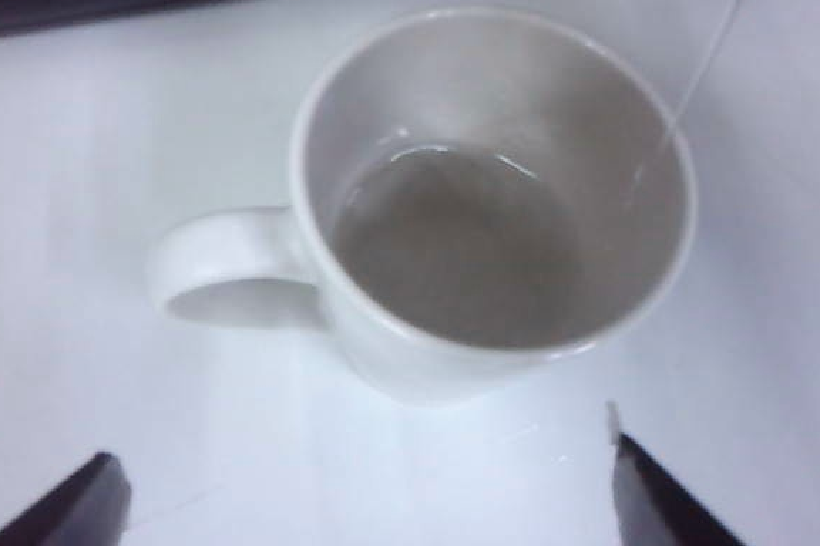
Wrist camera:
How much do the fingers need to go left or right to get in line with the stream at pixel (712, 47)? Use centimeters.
14.4 to the right
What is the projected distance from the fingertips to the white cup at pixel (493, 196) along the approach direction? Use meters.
0.119
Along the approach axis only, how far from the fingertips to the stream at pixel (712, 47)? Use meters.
0.246
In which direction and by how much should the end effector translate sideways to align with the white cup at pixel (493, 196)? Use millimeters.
30 to the right
